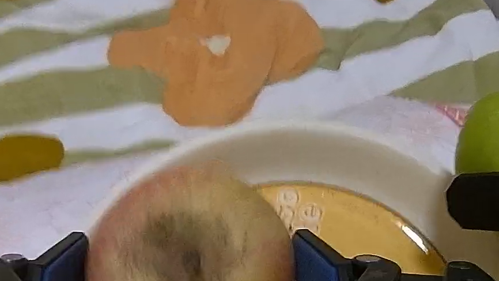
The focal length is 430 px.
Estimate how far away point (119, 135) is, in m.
0.478
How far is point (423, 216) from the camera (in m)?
0.180
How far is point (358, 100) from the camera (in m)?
0.490
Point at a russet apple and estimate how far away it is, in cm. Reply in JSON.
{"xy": [189, 268], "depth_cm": 11.9}
